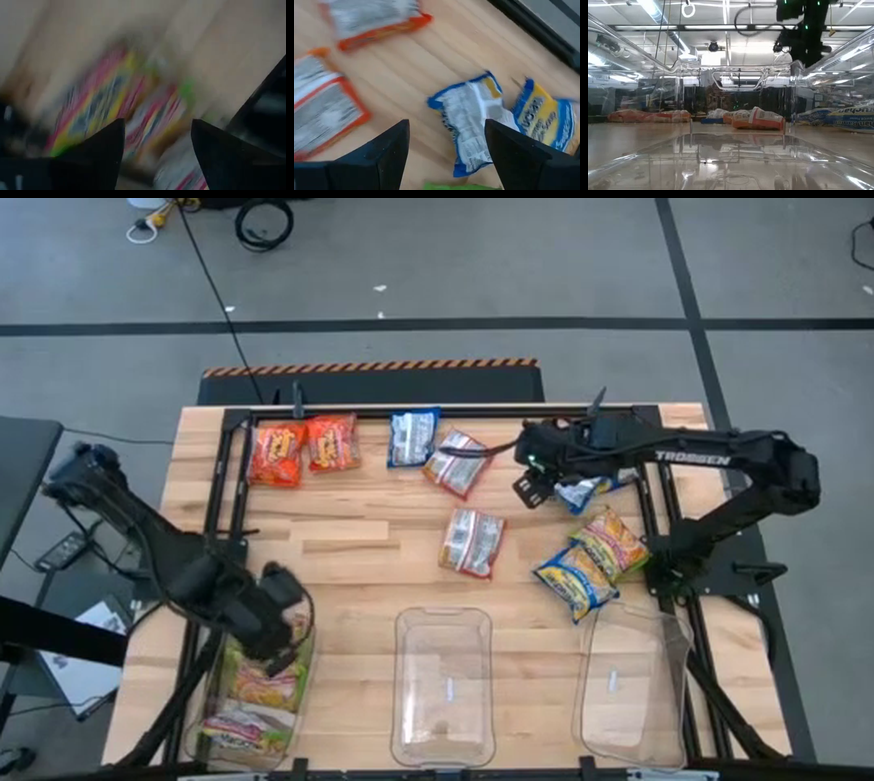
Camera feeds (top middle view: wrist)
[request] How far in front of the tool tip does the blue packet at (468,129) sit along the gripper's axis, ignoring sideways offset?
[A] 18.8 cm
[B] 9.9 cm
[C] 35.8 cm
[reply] [B] 9.9 cm
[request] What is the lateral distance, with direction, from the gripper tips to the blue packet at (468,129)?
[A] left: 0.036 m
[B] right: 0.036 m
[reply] [B] right: 0.036 m
